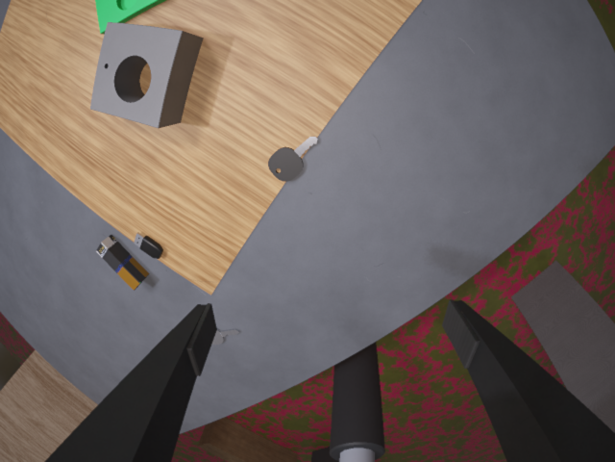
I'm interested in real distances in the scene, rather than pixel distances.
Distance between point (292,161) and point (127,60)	154 millimetres
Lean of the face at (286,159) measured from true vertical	90°
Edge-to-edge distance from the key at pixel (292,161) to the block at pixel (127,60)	82 millimetres
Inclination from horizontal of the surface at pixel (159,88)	0°
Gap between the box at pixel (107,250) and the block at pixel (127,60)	135 millimetres
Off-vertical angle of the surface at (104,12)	90°
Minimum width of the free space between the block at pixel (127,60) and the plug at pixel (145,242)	115 millimetres
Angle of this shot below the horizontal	64°
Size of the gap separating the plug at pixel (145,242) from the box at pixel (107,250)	23 millimetres
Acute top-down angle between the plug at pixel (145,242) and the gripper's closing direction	33°
